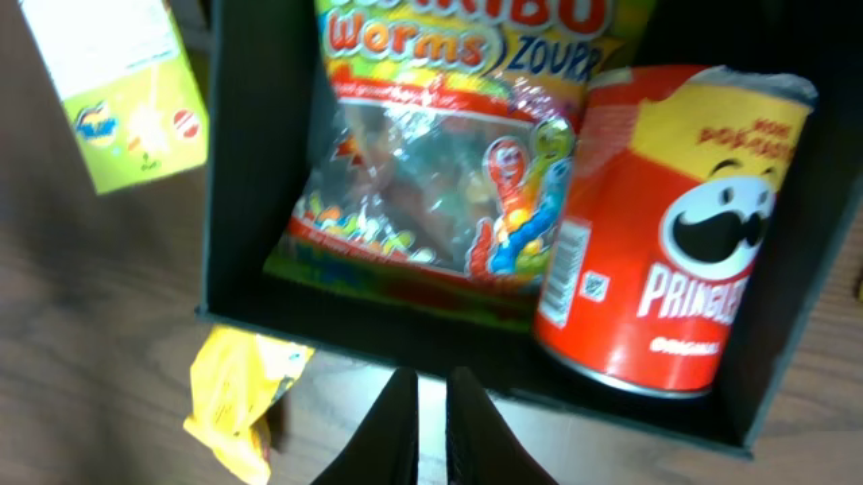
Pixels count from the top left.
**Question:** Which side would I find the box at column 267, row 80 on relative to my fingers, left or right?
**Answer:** left

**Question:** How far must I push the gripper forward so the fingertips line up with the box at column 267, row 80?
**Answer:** around 0.101 m

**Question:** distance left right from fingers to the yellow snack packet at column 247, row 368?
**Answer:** left: 0.096 m

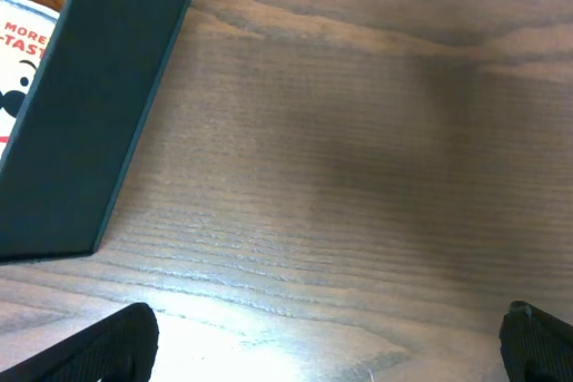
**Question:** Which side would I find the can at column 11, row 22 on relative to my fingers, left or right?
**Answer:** left

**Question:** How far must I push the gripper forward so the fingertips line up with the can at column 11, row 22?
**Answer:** around 0.092 m

